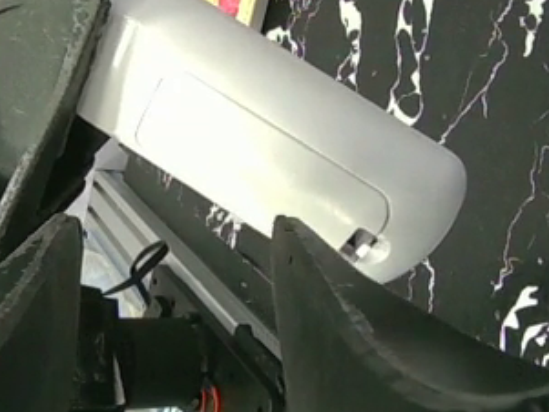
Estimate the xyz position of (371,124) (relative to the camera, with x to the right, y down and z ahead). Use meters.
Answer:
(0.021, -0.019, 0.164)

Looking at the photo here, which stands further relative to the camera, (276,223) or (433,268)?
(433,268)

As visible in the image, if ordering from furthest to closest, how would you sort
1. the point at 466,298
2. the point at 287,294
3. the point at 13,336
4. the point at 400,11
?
the point at 400,11, the point at 466,298, the point at 287,294, the point at 13,336

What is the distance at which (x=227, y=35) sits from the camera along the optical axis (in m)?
0.161

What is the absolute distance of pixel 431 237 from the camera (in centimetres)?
17.2

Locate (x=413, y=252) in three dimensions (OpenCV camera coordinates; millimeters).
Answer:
(31, 10, 171)

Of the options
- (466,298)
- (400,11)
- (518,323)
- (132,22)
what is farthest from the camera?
(400,11)

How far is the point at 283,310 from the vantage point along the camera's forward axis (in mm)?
139

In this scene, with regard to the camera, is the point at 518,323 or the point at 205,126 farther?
the point at 518,323

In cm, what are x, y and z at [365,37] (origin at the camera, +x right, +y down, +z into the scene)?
(5.1, -9.6, 40.6)

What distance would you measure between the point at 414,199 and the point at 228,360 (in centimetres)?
34.5

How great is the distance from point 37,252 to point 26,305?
2.3cm

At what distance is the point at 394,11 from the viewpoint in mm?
387

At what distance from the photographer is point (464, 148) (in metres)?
0.344

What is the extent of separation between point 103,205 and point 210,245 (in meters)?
0.233

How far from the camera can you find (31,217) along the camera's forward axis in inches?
7.25

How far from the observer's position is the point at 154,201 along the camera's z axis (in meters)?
0.648

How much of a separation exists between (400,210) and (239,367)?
0.333 m

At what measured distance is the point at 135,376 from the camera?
0.476 meters

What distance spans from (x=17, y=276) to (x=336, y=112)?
0.084 meters

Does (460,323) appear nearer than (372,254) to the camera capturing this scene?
No

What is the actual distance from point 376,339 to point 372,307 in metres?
0.012

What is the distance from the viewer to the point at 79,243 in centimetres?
14.0
